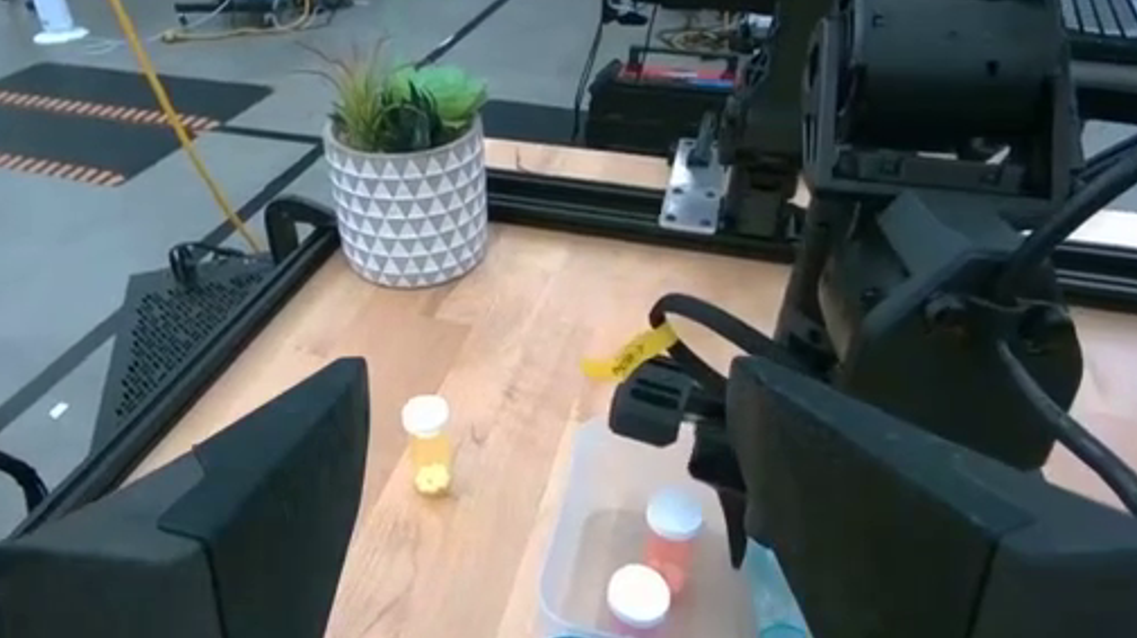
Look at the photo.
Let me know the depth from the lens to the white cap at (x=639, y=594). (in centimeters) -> approximately 31.6 centimeters
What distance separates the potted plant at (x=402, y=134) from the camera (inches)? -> approximately 21.8 inches
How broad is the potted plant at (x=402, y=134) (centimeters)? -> approximately 12.2 centimeters
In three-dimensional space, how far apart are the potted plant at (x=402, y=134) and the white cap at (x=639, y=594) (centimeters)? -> approximately 36.3 centimeters
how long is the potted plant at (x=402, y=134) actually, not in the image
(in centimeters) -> approximately 17.6 centimeters
